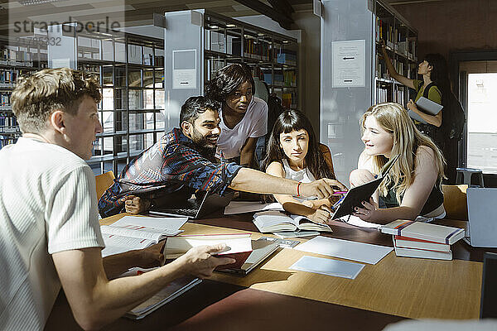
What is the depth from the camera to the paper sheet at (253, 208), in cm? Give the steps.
Opposite edges: (225, 208), (282, 208)
Real size across the line of sight ≈ 32.7 cm
Size in pixels = 282 - 225 = 57 px
Focal length ≈ 480 px
Distance from the camera = focal length · real size / size in pixels = 480 · 32.7 / 57 = 275.4 cm
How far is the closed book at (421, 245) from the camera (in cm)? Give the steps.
Opposite edges: (393, 240), (450, 250)
Real size across the line of sight ≈ 22.4 cm
Size in pixels = √((450 - 393)² + (250 - 240)²) = 58 px
Distance from the camera = focal length · real size / size in pixels = 480 · 22.4 / 58 = 185.4 cm
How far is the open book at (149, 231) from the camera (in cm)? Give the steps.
Opposite edges: (101, 228), (183, 230)
Real size across the line of sight ≈ 34.9 cm
Size in pixels = √((183 - 101)² + (230 - 228)²) = 82 px
Distance from the camera = focal length · real size / size in pixels = 480 · 34.9 / 82 = 204.3 cm
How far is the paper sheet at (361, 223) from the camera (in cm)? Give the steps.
Opposite edges: (341, 217), (378, 229)
Real size across the line of sight ≈ 18.9 cm
Size in pixels = √((378 - 341)² + (229 - 217)²) = 39 px
Distance from the camera = focal length · real size / size in pixels = 480 · 18.9 / 39 = 232.6 cm
